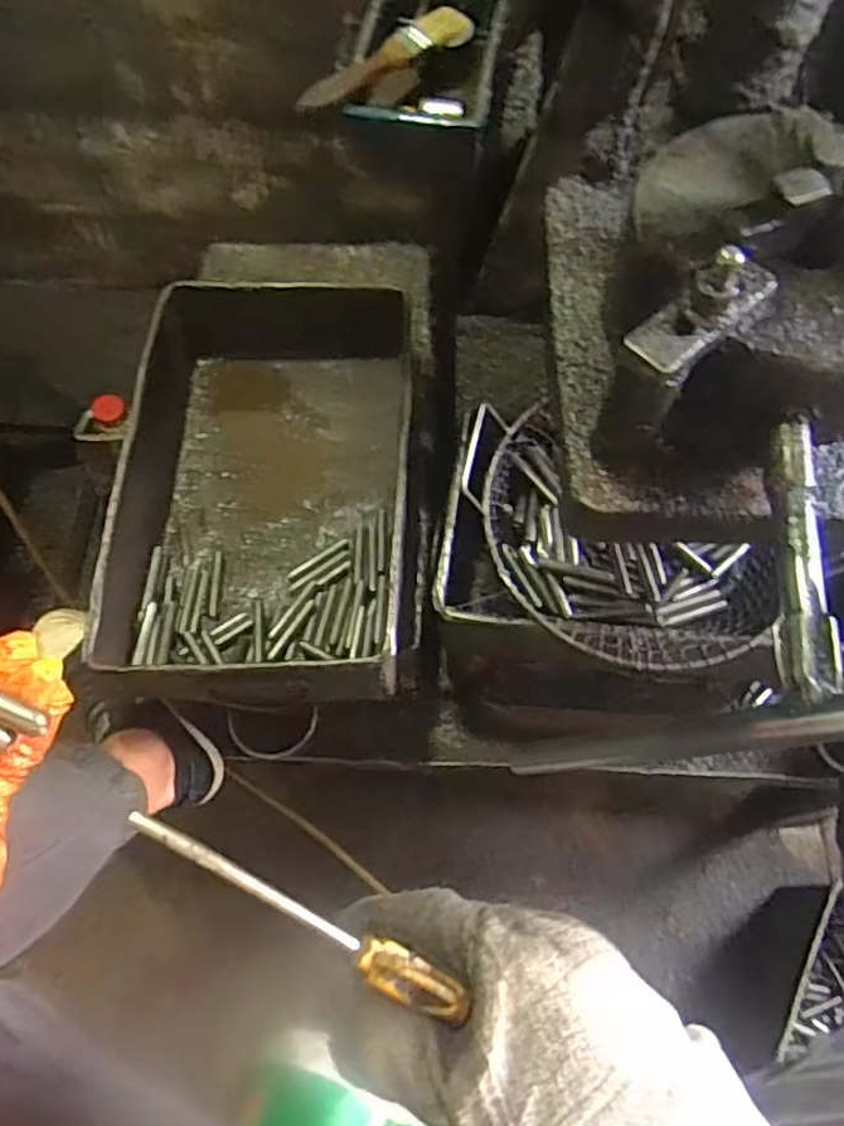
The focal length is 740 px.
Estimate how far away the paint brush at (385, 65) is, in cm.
50.2
